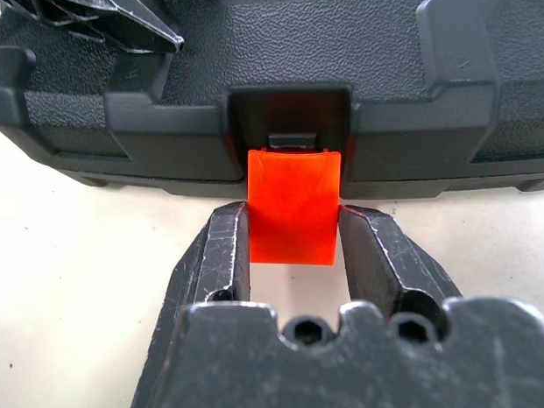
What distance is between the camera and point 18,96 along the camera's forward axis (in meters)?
0.107

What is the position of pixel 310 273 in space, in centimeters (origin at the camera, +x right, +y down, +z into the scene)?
(1.4, 2.5, 12.5)

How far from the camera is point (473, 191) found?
13.1 centimetres

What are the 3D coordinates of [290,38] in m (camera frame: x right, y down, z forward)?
(0.005, -0.048, 0.100)

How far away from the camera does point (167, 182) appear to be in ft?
0.426

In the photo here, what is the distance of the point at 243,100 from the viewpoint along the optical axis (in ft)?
0.321

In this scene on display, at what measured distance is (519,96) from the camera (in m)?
0.091

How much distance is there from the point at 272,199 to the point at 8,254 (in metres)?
0.133

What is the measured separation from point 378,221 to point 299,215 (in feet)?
0.090

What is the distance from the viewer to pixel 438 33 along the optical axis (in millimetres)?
96

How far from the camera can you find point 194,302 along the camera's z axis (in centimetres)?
5.9

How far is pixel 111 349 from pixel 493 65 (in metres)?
0.156

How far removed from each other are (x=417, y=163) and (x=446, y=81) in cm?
2.5

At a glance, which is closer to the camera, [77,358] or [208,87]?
[208,87]

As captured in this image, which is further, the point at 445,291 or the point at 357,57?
the point at 357,57

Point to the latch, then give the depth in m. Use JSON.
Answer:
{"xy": [291, 206], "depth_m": 0.102}

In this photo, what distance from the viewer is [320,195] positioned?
10.0cm

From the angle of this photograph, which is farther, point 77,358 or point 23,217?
point 23,217
